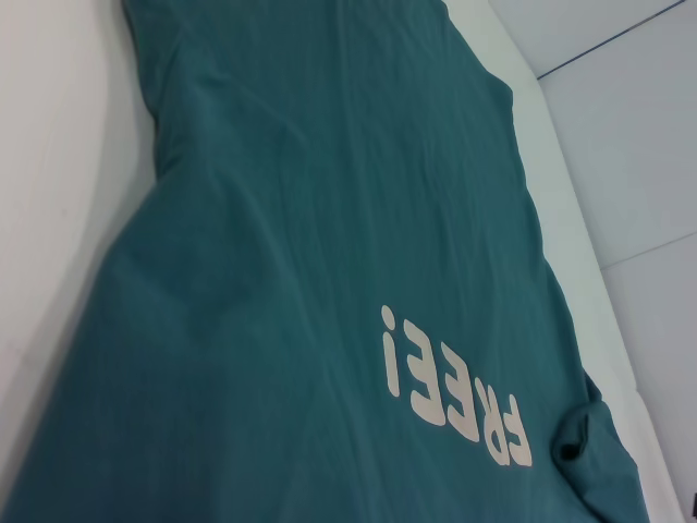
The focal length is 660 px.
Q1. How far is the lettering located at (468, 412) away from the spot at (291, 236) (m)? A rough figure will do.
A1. 0.16

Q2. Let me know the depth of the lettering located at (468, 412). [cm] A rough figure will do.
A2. 38

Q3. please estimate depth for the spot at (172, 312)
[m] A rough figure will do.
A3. 0.20

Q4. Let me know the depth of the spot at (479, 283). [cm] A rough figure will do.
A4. 48

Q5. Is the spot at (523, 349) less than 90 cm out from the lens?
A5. Yes.

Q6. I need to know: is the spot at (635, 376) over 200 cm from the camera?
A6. No.

